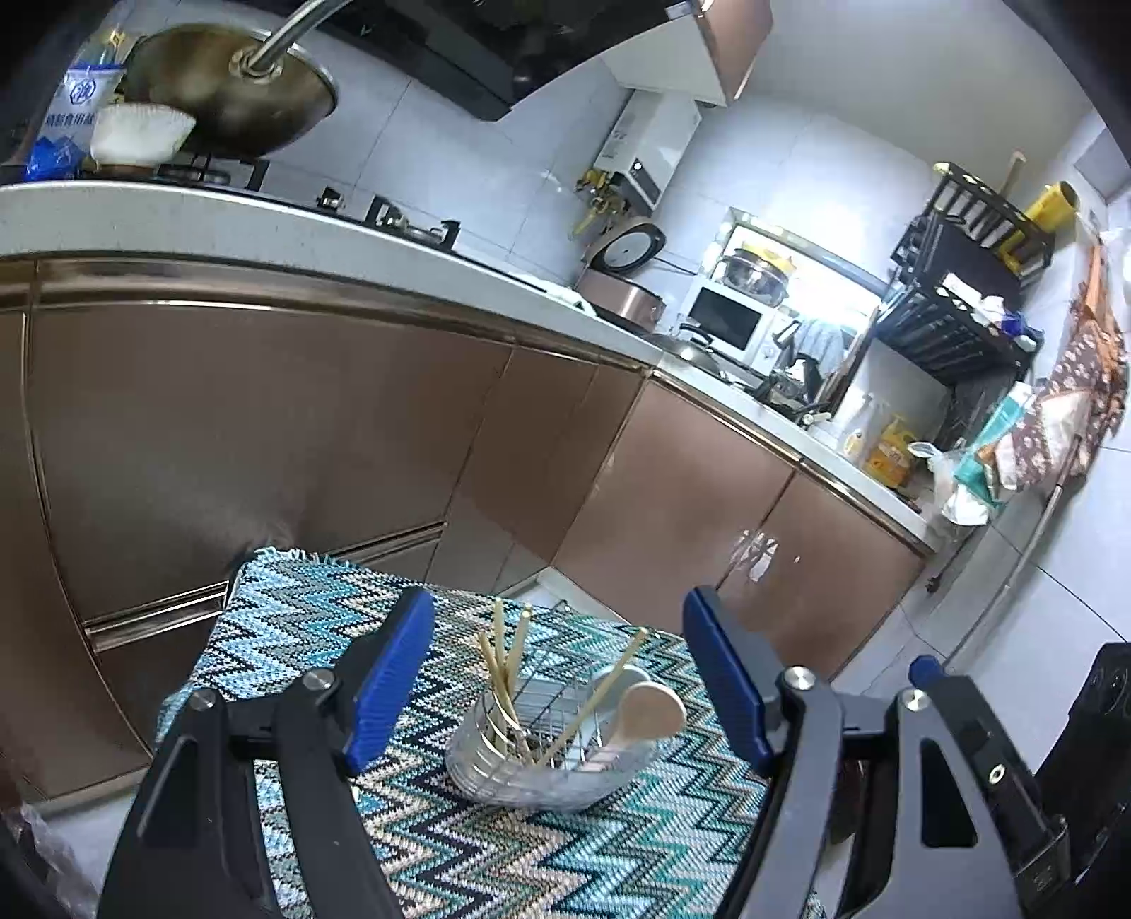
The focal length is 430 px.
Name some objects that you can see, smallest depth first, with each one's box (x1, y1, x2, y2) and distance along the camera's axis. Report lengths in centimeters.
- wooden chopstick: [505, 604, 532, 696], 23.2 cm
- wire utensil basket: [445, 671, 664, 812], 24.0 cm
- wooden spoon: [578, 682, 686, 771], 27.2 cm
- white water heater: [594, 90, 702, 216], 115.4 cm
- white microwave: [680, 276, 790, 374], 141.9 cm
- rice cooker: [575, 217, 666, 333], 143.4 cm

